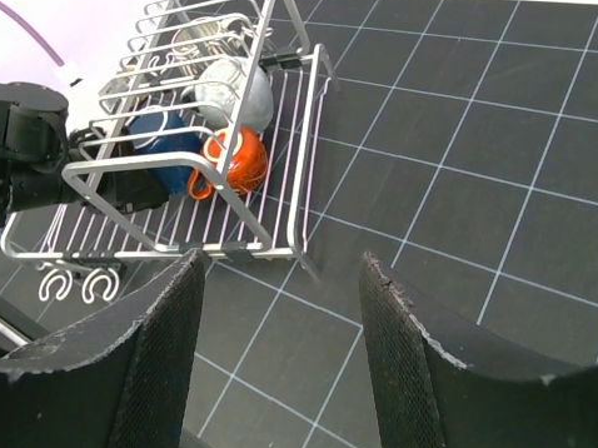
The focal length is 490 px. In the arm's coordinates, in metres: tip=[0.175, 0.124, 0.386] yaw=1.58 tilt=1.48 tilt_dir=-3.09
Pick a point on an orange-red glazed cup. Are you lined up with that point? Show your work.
Orange-red glazed cup: pixel (243, 160)
Going straight down, the gripper lands at: (428, 440)
Offset right in the picture ≈ -0.160 m
Offset up in the picture ≈ 0.294 m
Picture right, in the arm's axes = (cos(yaw), sin(yaw)) = (cos(1.58), sin(1.58)) = (-0.009, 1.000)
Picture up, in the arm's axes = (-sin(yaw), cos(yaw)) = (-1.000, -0.009)
Move = offset right × picture right + offset up × picture up = -0.160 × (-0.009, 1.000) + 0.294 × (-1.000, -0.009) = (-0.293, -0.163) m
New position = tip + move = (0.175, 0.124) + (-0.293, -0.163) = (-0.118, -0.039) m
Distance to move = √((-0.293)² + (-0.163)²) = 0.335 m
Lined up (within 0.02 m)? 0.335 ≥ 0.02, so no
